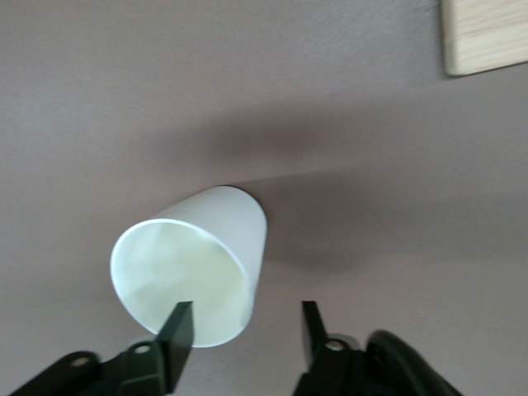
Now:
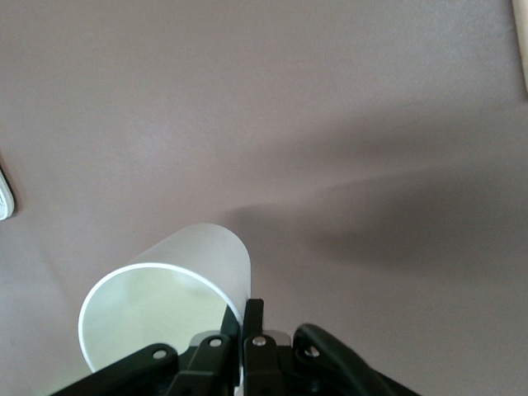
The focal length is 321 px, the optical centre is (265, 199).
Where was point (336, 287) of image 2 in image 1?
hidden
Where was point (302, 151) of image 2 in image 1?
[225, 118]
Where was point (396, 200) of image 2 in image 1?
[322, 173]
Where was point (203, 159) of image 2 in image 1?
[104, 123]
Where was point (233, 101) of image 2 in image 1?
[144, 53]
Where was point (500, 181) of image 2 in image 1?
[418, 156]
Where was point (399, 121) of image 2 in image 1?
[329, 90]
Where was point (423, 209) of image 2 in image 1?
[348, 183]
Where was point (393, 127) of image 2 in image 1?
[323, 96]
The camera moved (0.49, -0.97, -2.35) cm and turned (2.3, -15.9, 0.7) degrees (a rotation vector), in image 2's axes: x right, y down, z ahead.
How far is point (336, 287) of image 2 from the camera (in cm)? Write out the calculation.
Match in image 1: hidden, so can't triangulate
Depth ≈ 25.8 cm
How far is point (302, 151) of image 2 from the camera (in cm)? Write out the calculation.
Match in image 1: (225, 118)
Lens distortion: small
Corrected for the turn = (225, 118) rotated by (-2.3, 15.9, -0.7) degrees = (314, 131)
Disparity in y = 131 − 151 = -20 px
Pixels from centre = 131 − 199 = -68 px
Depth = (focal length × move down − pixels from centre × move ahead) ÷ disparity = (321 × (-0.97) − (-68) × (-2.35)) ÷ (-20) = (-311.37 − 159.8) ÷ (-20) = -471.17 ÷ (-20) = 23.6 cm
